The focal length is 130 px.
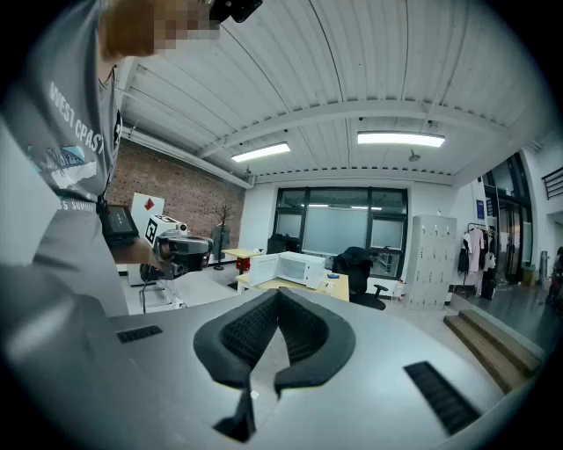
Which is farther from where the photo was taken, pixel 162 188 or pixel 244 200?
pixel 244 200

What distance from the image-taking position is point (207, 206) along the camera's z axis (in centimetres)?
336.3

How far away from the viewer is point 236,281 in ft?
9.504

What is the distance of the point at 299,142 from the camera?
2.322 m

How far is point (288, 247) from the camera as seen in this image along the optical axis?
404.0cm

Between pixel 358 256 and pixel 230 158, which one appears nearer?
pixel 358 256

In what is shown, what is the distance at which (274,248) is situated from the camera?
11.817ft

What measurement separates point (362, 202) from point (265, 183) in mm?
3000

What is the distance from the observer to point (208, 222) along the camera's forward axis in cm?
346.1

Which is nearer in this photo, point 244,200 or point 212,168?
point 212,168

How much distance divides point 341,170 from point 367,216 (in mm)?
1362

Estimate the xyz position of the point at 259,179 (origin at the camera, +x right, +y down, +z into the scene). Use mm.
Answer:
(-624, -1451, 4248)

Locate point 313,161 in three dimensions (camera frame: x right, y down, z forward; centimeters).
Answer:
(82.3, -148.2, 293.8)

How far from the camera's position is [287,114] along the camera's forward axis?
1.618 m

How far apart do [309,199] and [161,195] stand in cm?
381.4

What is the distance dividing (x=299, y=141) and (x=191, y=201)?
9.336ft

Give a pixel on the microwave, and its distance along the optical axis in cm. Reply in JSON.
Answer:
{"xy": [296, 266], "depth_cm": 134.1}

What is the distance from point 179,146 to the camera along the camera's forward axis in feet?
8.252
